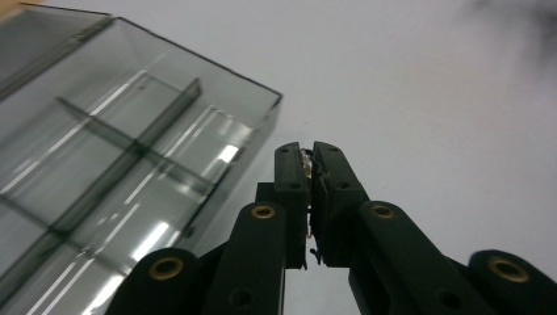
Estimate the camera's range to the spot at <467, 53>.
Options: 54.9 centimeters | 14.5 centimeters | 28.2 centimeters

28.2 centimeters

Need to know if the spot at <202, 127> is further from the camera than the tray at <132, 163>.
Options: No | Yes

Yes

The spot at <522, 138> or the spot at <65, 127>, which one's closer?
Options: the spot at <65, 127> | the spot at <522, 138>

the spot at <65, 127>

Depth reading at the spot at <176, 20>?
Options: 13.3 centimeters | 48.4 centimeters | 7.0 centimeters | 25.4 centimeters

25.4 centimeters

